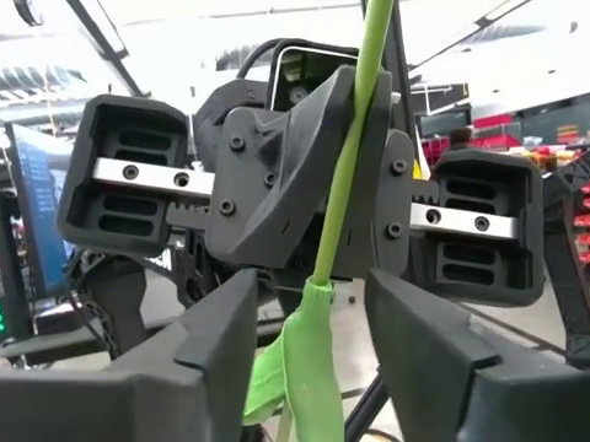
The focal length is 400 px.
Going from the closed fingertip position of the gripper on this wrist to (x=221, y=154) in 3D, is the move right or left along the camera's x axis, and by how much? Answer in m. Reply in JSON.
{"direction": "left", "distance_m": 0.032}

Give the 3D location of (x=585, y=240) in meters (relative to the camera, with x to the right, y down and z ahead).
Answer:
(2.426, 0.160, 3.412)

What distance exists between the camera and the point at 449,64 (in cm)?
543.9

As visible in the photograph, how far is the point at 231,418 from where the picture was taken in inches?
3.05

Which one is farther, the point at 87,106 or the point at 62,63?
the point at 62,63

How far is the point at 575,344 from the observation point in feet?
1.903

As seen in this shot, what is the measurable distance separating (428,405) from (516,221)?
0.383 ft

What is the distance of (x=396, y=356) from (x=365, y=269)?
0.139 ft

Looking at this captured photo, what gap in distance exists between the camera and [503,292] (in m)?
0.160

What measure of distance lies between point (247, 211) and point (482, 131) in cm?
598.1

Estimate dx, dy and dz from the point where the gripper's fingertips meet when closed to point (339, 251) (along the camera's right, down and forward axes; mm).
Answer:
(8, -11, 13)

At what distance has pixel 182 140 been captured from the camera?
168 millimetres

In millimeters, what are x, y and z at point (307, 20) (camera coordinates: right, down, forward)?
(128, -2081, 4141)

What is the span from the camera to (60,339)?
40.96 inches

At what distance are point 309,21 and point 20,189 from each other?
152.65 inches

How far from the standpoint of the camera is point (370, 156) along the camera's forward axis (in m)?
0.094

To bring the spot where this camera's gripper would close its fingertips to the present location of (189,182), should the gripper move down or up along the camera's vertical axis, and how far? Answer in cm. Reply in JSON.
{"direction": "up", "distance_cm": 3.5}

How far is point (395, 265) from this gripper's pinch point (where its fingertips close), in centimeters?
4.6

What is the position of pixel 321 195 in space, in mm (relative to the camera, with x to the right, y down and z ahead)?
(7, -7, 105)

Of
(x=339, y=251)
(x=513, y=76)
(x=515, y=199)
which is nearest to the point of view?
(x=339, y=251)

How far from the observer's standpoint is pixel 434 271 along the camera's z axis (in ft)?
0.551

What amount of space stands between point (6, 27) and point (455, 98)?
209.63 inches

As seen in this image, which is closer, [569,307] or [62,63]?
[569,307]

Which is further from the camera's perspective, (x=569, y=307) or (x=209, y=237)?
(x=569, y=307)

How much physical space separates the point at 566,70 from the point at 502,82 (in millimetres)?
718

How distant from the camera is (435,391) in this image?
73 millimetres

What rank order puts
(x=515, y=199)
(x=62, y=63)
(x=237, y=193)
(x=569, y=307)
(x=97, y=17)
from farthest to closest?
(x=62, y=63)
(x=97, y=17)
(x=569, y=307)
(x=515, y=199)
(x=237, y=193)
